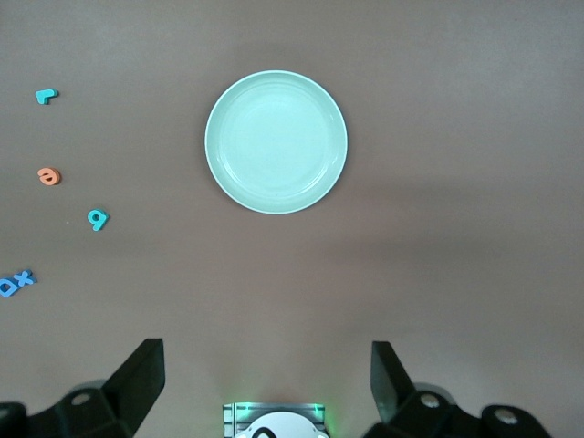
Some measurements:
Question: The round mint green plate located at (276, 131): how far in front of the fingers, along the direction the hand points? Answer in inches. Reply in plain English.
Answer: Ignoring sideways offset, the round mint green plate located at (276, 131) is ahead of the fingertips along the gripper's pointing direction by 14.2 inches.

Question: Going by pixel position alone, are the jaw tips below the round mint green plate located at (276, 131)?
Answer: Yes.

